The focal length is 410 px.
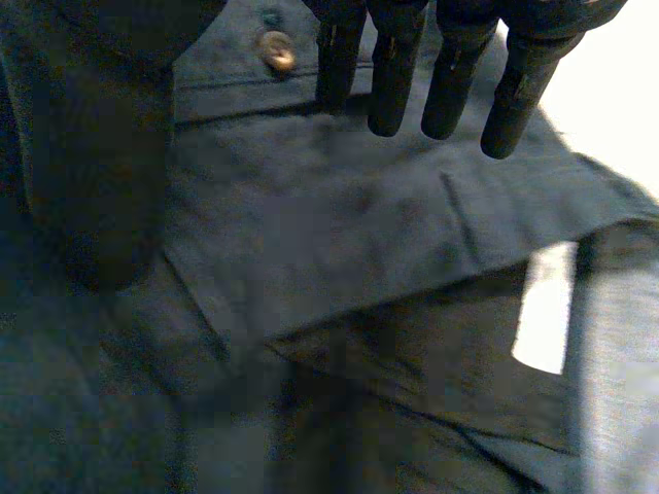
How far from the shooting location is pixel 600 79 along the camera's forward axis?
1.730 feet

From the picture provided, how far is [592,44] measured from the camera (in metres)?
0.537

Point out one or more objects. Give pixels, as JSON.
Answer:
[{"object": "dark cloth", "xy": [340, 227]}, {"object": "small button", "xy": [275, 48]}]

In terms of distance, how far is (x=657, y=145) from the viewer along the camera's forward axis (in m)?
0.476
